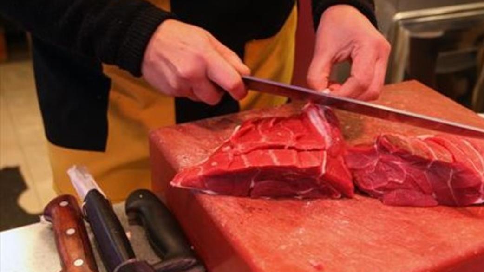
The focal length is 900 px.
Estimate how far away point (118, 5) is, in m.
0.937
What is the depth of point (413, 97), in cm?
112.6
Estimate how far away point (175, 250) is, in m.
0.889
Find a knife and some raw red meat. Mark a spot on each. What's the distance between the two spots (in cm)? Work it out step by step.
Knife: at (369, 108), depth: about 92.4 cm
Raw red meat: at (277, 159), depth: about 89.1 cm
Offset in the image plane: about 10.7 cm
Depth offset = 92.4 - 89.1 = 3.3 cm
Total distance = sqrt(offset in the image plane^2 + depth offset^2) = sqrt(10.7^2 + 3.3^2) = 11.2 cm
